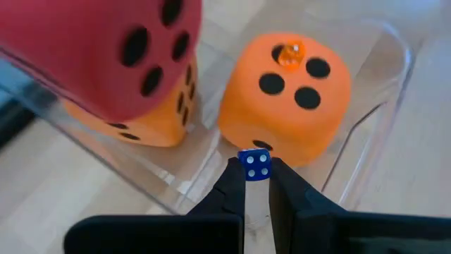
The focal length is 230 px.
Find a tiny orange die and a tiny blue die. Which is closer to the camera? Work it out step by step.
Tiny orange die: pixel (289, 54), depth ≈ 18.6 cm
Tiny blue die: pixel (254, 164), depth ≈ 10.0 cm
Depths: 10.0 < 18.6
Answer: tiny blue die
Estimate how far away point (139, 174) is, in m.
0.24
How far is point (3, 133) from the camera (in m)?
0.24
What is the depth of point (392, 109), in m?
0.29
